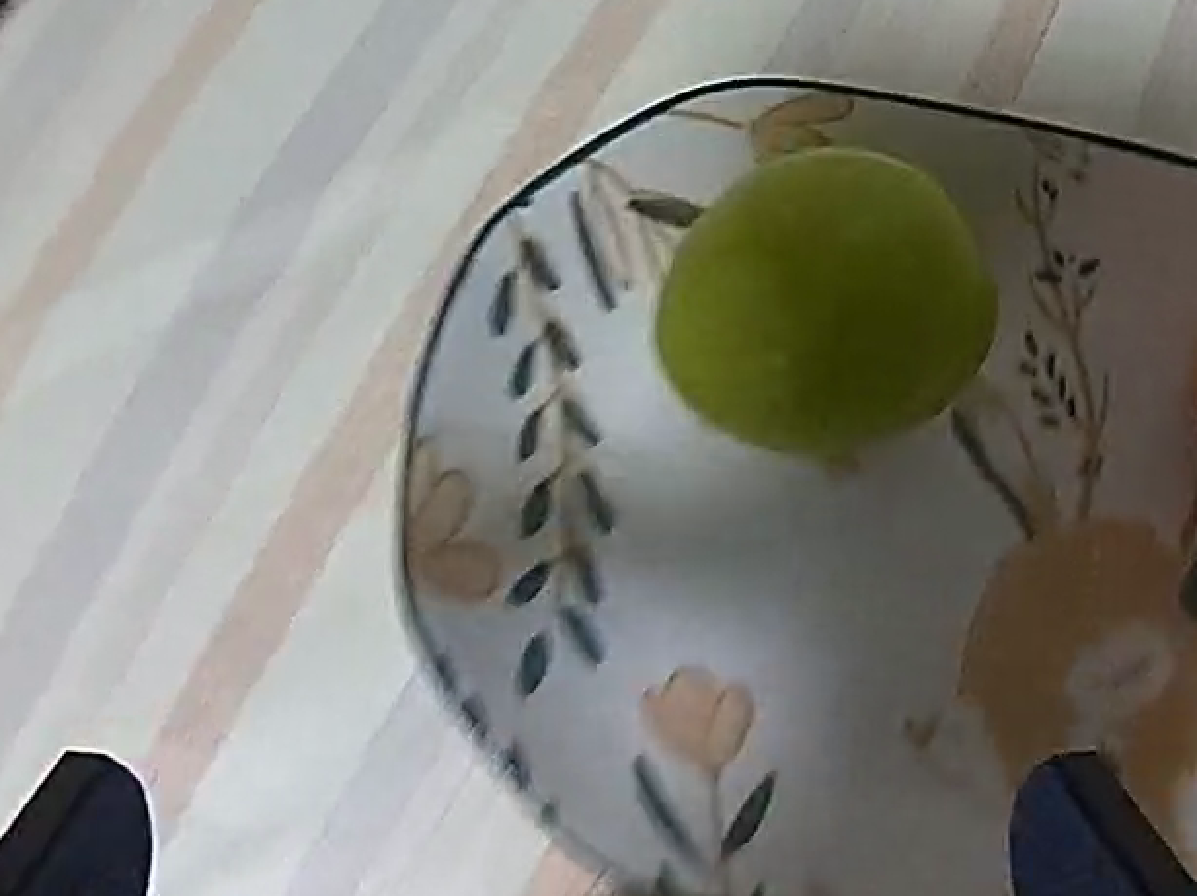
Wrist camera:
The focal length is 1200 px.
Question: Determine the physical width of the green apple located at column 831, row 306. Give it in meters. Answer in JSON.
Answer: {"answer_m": 0.057}

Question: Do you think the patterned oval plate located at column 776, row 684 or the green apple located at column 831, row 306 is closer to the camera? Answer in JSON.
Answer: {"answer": "green apple"}

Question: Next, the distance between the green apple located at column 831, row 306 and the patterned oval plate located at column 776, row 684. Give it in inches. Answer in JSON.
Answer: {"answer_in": 3.1}

